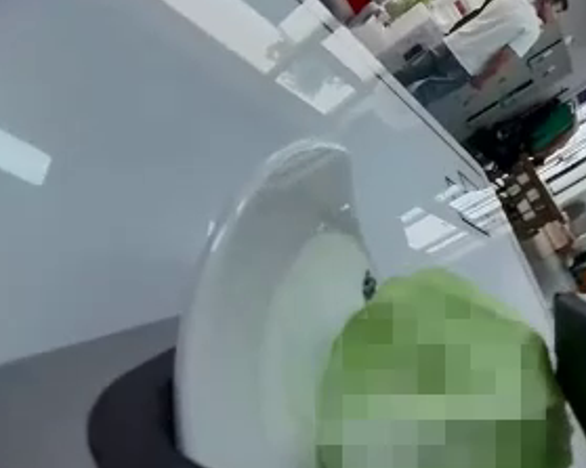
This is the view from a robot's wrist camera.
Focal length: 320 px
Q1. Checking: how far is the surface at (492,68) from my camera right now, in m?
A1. 1.59 m

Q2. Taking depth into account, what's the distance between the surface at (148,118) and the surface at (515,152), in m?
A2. 4.18 m

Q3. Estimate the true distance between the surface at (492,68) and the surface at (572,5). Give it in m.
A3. 1.95 m

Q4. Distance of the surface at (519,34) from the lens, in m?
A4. 1.35 m

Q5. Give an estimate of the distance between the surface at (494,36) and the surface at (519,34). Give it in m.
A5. 0.17 m

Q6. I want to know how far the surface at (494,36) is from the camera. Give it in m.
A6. 1.43 m

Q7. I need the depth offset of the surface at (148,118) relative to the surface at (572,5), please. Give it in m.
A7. -1.67 m

